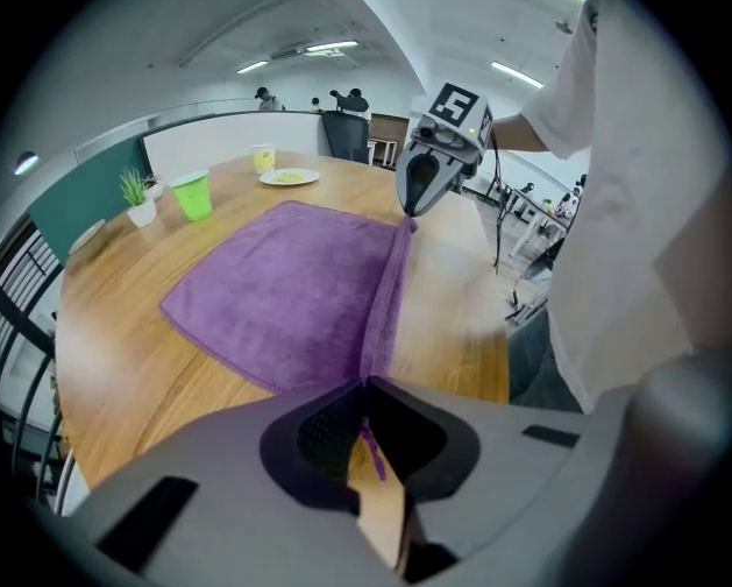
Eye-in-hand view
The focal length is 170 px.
I'm trying to figure out if the surface at 399,308 or the surface at 512,315 is closer to the camera. Which? -> surface at 399,308
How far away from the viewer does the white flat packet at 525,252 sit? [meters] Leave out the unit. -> not in view
